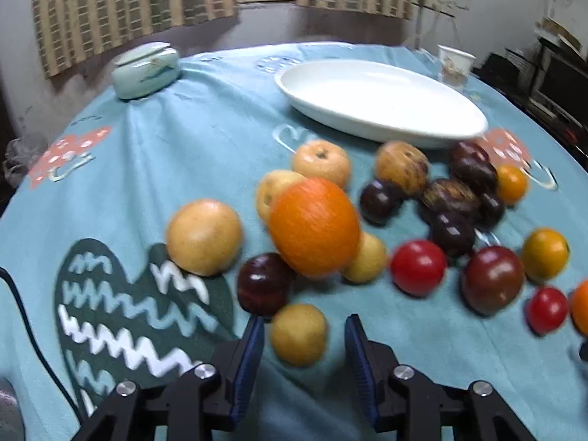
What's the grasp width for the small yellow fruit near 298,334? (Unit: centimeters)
About 2.6 cm, judging by the image.
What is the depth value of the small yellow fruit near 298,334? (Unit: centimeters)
Roughly 10.8 cm.
